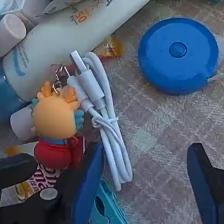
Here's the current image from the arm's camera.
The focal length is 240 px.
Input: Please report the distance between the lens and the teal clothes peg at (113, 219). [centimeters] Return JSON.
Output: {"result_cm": 12.1}
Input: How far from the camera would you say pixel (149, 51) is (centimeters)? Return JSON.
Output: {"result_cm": 13.7}
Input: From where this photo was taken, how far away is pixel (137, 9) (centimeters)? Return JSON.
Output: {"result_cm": 13.4}
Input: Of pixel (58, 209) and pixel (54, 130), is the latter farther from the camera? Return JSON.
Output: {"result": true}
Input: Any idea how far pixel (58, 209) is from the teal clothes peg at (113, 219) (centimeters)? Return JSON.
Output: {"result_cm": 5.3}
